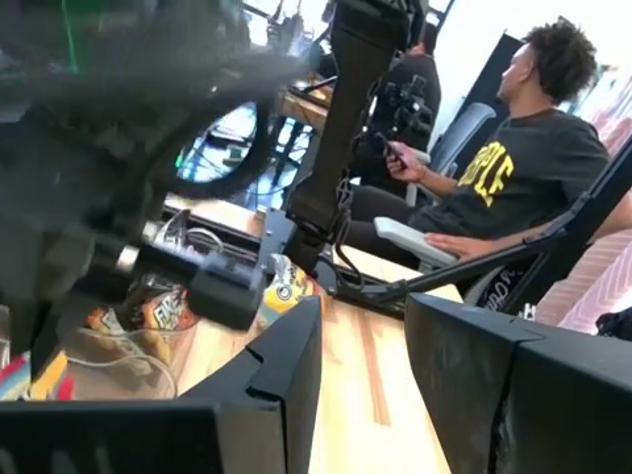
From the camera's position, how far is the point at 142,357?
1.246ft

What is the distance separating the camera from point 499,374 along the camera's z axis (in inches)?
2.48

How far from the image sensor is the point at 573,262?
646 millimetres

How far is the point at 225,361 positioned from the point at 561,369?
1.512 feet

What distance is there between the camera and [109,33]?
0.148m

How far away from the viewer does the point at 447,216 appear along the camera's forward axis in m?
1.391

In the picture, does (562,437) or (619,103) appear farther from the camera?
(619,103)

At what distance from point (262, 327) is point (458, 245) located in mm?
777

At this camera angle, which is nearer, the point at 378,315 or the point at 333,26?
the point at 333,26

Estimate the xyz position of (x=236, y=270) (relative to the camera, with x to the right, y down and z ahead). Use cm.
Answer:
(-3.8, 1.6, 20.6)

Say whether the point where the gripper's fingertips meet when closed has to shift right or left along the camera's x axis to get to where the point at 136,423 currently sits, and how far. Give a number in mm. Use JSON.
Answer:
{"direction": "left", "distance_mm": 27}

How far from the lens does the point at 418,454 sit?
18.86 inches

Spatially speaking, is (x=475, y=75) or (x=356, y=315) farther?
(x=475, y=75)

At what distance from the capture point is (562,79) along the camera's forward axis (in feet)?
4.791

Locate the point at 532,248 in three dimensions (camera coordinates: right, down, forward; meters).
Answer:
(0.336, 0.018, 0.651)

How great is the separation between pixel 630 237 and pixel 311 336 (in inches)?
93.62

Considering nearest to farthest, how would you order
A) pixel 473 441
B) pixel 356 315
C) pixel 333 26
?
pixel 473 441 → pixel 333 26 → pixel 356 315

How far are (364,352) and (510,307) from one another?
0.276 m

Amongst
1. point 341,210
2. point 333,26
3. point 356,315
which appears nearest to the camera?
point 333,26

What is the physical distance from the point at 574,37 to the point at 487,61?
1.663 m

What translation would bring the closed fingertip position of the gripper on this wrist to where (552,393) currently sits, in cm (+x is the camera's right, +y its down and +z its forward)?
(1.6, -0.1, -5.9)

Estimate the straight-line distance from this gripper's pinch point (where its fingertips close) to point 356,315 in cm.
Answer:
57.5

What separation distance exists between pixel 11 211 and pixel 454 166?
1930 millimetres

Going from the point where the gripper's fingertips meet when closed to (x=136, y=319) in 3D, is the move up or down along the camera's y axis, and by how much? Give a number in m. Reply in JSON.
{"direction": "down", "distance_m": 0.050}

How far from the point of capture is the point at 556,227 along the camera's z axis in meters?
0.643

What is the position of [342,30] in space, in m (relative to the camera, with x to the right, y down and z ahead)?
(0.027, -0.205, 0.423)

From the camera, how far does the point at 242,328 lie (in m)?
0.200
